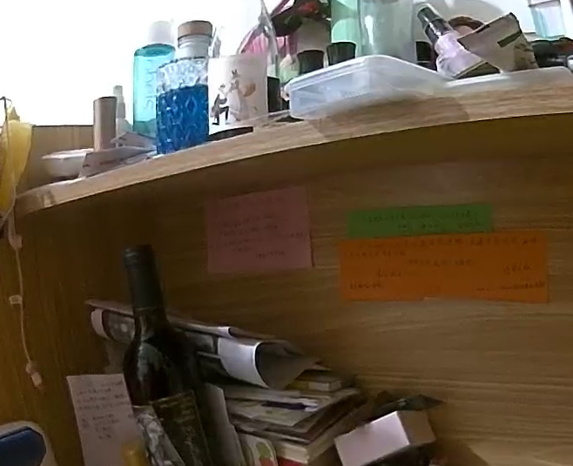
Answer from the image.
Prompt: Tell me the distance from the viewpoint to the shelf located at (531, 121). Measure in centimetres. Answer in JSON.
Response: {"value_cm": 24.8}

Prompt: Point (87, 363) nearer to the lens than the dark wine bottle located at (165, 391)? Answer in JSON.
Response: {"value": false}

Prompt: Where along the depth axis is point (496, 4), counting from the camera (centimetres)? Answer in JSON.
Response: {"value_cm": 45.3}

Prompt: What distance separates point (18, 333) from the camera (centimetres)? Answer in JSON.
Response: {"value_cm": 51.1}

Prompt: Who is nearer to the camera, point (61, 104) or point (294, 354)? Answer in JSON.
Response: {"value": "point (294, 354)"}

